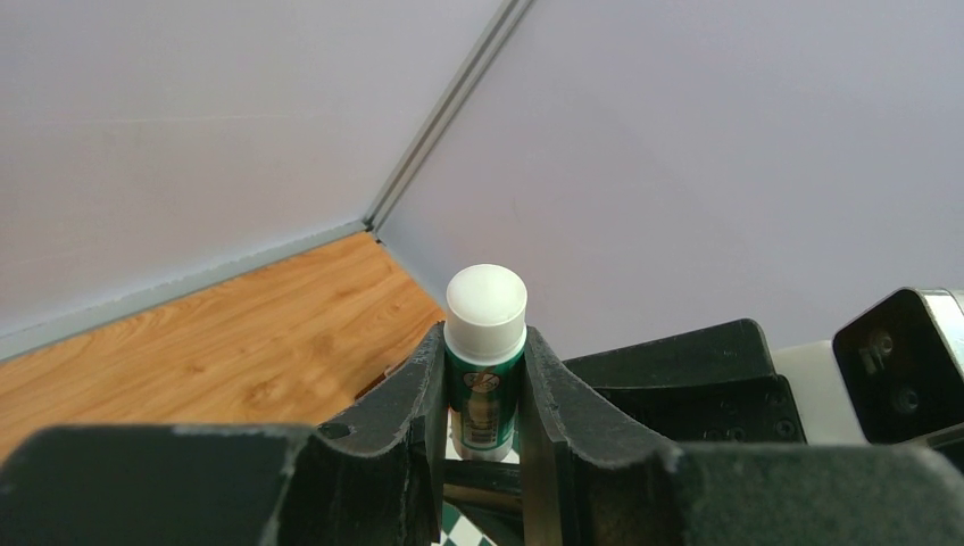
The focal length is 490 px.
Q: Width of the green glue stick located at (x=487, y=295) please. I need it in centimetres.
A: 1.6 cm
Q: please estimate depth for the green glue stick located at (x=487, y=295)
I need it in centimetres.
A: 10.6 cm
